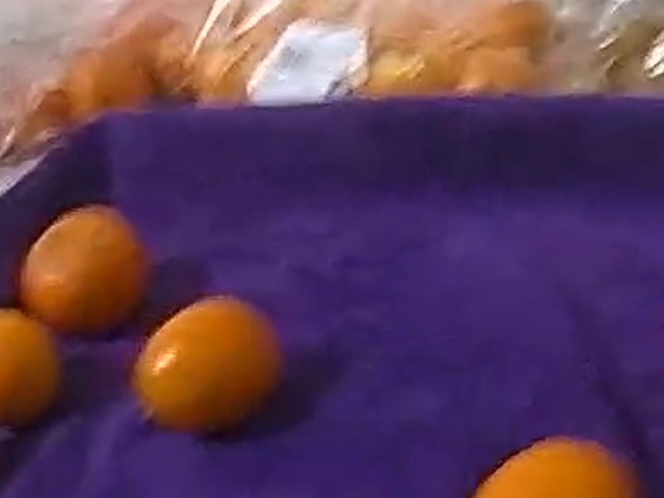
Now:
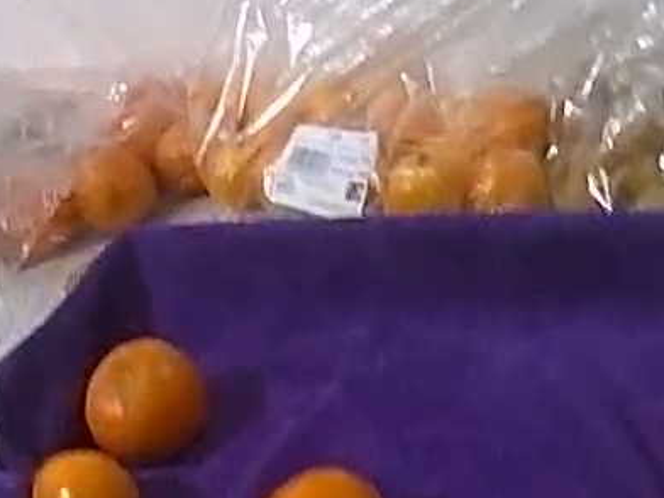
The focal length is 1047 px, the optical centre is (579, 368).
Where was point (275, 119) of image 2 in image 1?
[268, 17]
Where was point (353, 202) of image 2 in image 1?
[331, 95]
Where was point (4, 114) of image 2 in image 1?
[4, 13]
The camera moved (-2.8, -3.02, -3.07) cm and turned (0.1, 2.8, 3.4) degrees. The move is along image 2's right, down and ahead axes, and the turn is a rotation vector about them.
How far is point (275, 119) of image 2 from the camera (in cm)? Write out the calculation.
Same point in image 1: (268, 17)
Lens distortion: too large to triangulate
Depth by eye ≈ 44.5 cm
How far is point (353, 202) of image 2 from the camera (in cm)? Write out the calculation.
Same point in image 1: (331, 95)
Lens distortion: too large to triangulate
Depth by eye ≈ 41.5 cm
